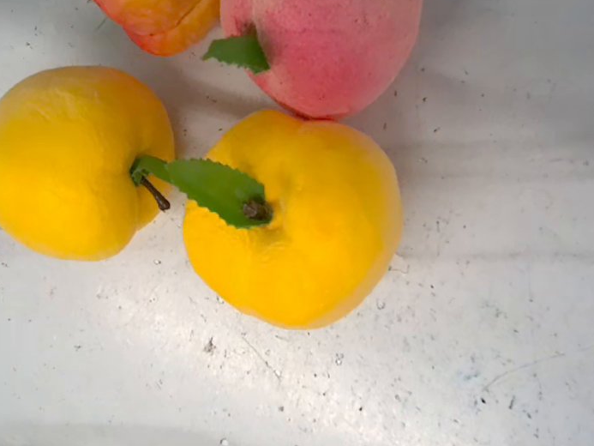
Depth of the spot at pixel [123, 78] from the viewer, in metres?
Somewhere near 0.228 metres.
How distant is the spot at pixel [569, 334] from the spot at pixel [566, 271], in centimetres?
2.3 centimetres
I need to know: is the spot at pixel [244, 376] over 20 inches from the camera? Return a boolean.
false
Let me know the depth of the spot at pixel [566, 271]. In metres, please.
Close to 0.231 metres.
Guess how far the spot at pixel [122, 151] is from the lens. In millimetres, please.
Maybe 214 millimetres.
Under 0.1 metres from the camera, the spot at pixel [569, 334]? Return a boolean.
false
